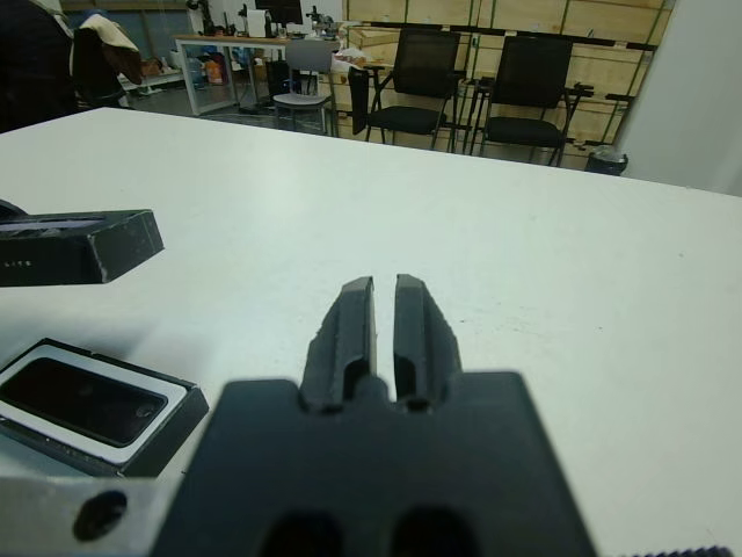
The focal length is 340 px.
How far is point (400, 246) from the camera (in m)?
0.335
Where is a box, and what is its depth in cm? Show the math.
Position in the image: (174, 410)
Opposite edges: (79, 469), (113, 359)
Span in pixels = √((113 − 79)² + (469 − 359)²) = 115 px
Physical span ≈ 5.5 cm
Depth = focal length × physical span ÷ span in pixels = 340 × 5.5 ÷ 115 = 16.3 cm
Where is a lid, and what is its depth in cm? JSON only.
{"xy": [75, 245], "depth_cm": 13.5}
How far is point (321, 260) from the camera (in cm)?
31.0
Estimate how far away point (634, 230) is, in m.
0.380
